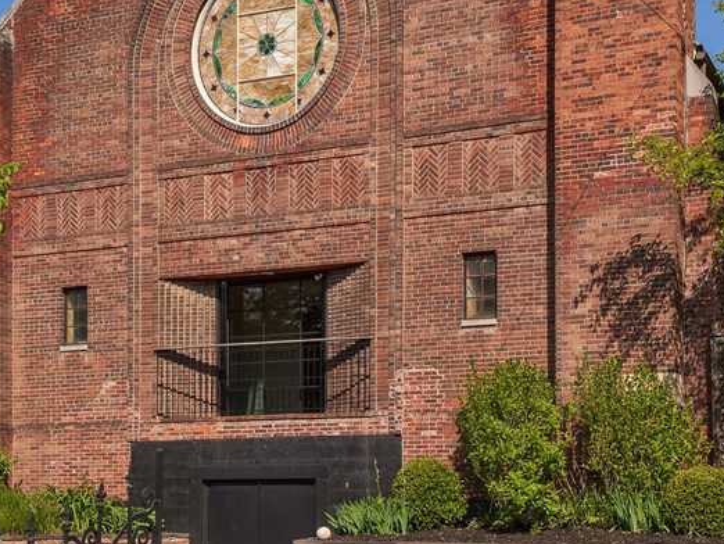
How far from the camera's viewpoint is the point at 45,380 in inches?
876

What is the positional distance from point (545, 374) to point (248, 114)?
6.40 metres

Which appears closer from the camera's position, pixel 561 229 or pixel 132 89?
pixel 561 229

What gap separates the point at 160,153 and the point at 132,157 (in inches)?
19.2

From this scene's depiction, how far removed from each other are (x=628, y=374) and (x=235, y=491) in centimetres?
628

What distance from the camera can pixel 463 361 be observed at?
763 inches

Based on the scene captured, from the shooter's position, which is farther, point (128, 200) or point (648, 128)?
point (128, 200)

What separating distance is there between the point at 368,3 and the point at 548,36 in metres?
3.00

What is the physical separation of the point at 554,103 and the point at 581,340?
3.27 metres

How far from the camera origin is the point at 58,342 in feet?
73.0

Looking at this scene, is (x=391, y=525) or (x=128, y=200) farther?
(x=128, y=200)

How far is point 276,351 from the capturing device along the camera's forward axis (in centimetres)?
2136

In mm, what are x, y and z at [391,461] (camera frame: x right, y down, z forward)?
(421, 2701, 19566)

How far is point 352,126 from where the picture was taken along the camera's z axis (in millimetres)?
20517

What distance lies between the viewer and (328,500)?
19.8 metres

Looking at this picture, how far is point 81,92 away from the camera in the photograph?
22575 millimetres

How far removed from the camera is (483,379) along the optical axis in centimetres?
1848

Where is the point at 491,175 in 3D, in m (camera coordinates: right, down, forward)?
(1.82, -1.36, 19.43)

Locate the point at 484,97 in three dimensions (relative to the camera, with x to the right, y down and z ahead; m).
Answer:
(1.73, -2.47, 19.54)

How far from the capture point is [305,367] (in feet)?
68.9

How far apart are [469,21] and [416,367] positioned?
5.00m
